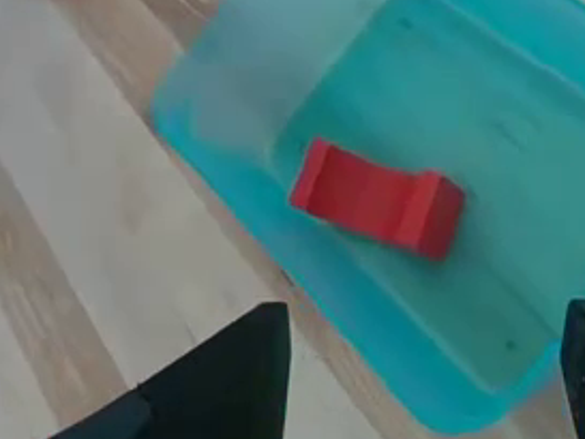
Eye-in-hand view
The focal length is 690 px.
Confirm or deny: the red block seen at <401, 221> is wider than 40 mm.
Nope.
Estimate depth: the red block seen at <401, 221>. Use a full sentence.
The red block seen at <401, 221> lies at roughly 280 mm from the camera.
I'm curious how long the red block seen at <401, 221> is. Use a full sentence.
The actual length of the red block seen at <401, 221> is close to 67 mm.
